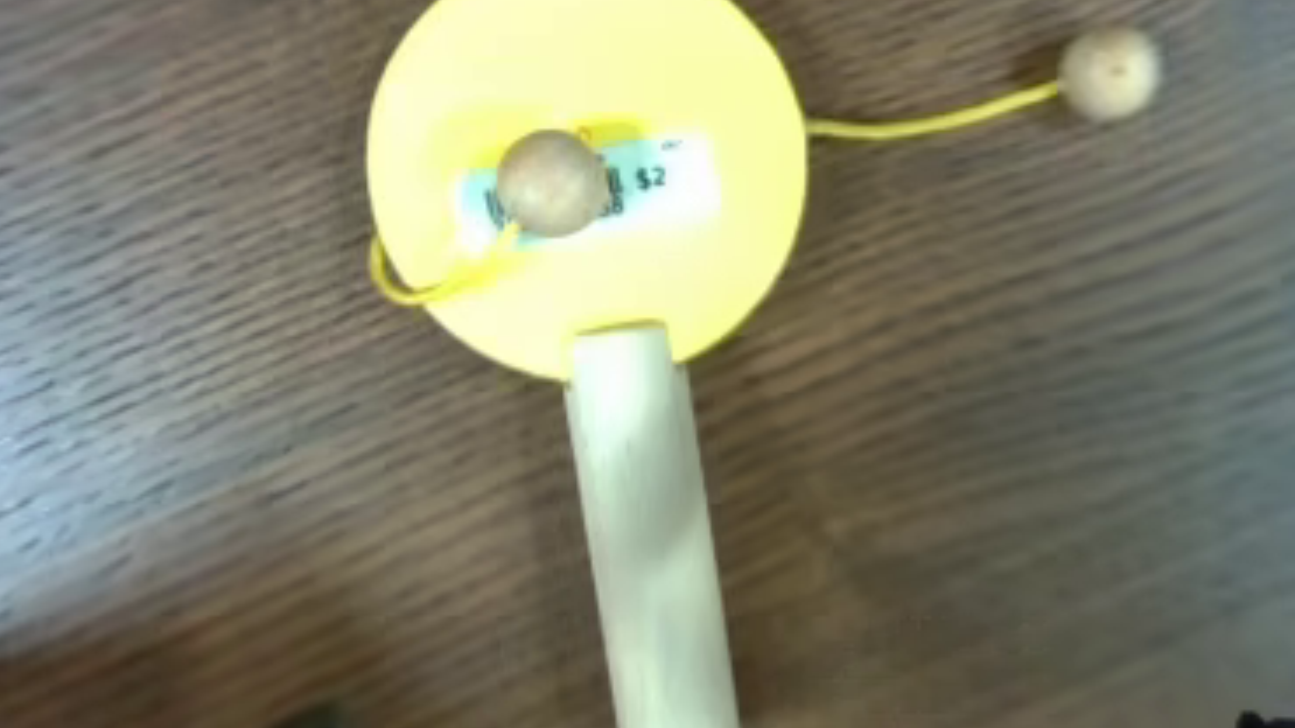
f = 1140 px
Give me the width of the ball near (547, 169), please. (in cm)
1 centimeter or so.

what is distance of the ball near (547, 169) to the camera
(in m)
0.12 meters or so.

